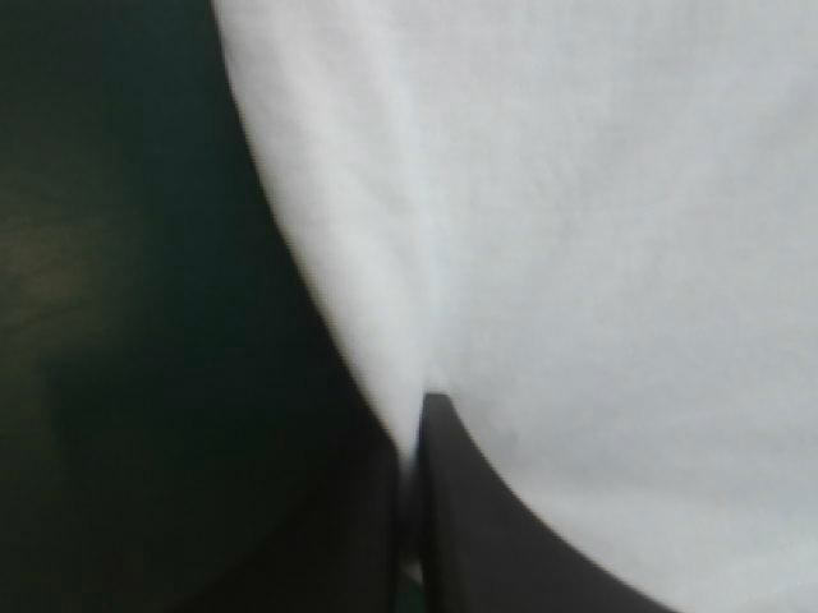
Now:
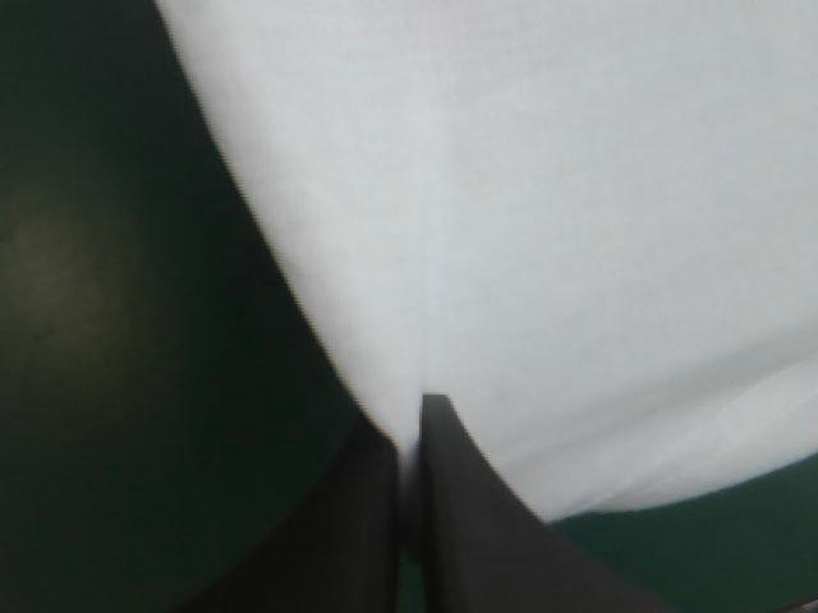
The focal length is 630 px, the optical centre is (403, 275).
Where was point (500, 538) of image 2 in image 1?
on the gripper
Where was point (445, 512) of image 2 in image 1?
on the gripper
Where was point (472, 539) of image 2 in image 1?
on the gripper
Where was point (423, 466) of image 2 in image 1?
on the gripper
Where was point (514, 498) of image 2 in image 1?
on the gripper
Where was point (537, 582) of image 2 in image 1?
on the gripper
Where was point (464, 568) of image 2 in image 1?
on the gripper
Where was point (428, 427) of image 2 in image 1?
on the gripper
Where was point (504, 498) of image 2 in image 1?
on the gripper
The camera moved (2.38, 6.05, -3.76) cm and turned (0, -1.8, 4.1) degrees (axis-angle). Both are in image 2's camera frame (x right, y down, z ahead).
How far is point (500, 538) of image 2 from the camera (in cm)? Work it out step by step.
Same point in image 1: it moves with the camera, so can't triangulate
Depth by eye ≈ 7.2 cm
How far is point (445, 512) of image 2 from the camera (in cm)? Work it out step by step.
Same point in image 1: it moves with the camera, so can't triangulate
Depth by eye ≈ 7.8 cm
